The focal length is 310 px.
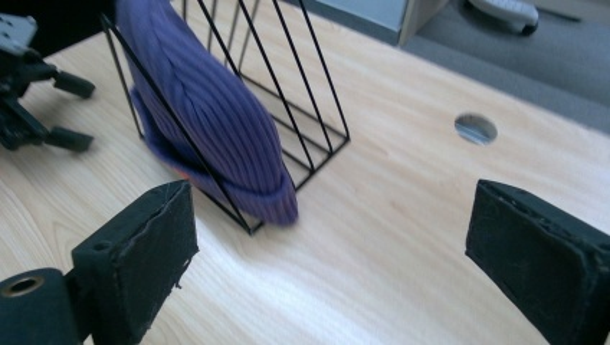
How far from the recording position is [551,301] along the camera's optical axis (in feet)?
0.213

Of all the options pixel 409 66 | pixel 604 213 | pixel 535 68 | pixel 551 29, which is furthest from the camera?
pixel 551 29

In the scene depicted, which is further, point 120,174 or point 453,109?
point 453,109

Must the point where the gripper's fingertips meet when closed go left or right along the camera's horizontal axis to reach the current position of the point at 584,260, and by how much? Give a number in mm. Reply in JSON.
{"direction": "right", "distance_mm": 43}

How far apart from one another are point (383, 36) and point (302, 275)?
4.818ft

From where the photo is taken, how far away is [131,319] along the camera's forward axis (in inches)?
2.44

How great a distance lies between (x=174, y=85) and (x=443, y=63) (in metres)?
1.458

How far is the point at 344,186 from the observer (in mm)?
328

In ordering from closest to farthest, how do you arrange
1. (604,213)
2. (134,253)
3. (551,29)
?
(134,253)
(604,213)
(551,29)

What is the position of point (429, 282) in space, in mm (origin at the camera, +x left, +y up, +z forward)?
(-108, -96, 270)

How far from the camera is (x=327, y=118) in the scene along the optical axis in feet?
1.263

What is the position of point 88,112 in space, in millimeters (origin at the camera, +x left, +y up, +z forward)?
(274, 75, 394)

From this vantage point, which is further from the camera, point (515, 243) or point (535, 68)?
point (535, 68)

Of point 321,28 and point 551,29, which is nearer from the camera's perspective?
point 321,28

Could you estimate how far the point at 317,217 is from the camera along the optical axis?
0.307m

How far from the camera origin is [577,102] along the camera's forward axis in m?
1.237

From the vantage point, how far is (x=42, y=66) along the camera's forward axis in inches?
14.15

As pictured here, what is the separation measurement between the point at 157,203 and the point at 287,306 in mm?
212

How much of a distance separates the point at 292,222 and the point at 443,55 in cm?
143.2

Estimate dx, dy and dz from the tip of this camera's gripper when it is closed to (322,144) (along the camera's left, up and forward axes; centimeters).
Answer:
(-1.3, 3.9, 25.0)

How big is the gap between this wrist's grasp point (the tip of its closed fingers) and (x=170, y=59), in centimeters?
13.7

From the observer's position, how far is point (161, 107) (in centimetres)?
22.6

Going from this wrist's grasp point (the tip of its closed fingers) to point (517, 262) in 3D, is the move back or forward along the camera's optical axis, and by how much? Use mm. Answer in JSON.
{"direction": "back", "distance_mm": 38}

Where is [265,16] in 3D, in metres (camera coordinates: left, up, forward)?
(0.065, 0.261, 0.523)

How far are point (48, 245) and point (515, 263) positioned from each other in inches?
14.40

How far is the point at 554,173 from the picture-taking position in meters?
0.336

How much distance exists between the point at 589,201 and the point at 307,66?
36.1 cm
